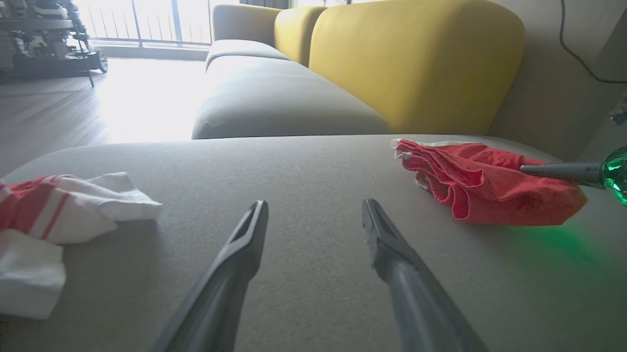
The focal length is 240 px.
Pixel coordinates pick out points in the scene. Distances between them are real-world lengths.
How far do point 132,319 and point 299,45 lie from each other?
1.622 m

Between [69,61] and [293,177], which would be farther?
[69,61]

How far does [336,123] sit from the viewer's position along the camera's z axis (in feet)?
2.201

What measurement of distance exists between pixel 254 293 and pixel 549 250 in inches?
12.58

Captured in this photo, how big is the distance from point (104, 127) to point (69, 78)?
114.8 cm

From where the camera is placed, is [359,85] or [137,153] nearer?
[137,153]

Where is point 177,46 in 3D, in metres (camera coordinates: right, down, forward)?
(-1.630, -1.490, 2.882)

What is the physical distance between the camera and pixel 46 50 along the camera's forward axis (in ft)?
5.864

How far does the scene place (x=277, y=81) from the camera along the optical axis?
86.2 centimetres

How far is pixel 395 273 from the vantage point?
0.074m

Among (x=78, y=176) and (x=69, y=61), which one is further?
(x=69, y=61)

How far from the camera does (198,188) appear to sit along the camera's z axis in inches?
10.91

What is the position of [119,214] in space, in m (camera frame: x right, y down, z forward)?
(-0.166, 0.040, 0.204)

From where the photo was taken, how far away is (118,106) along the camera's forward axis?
56.36 inches

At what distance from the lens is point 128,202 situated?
20.9cm

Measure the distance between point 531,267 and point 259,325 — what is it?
10.59 inches

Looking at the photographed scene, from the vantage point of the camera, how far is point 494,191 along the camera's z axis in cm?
23.5

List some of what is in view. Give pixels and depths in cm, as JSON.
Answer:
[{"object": "garment", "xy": [484, 191], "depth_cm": 23.4}, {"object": "yellow backrest", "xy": [416, 64], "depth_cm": 64.4}, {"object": "pale wooden floor", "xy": [49, 113], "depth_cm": 125.9}]
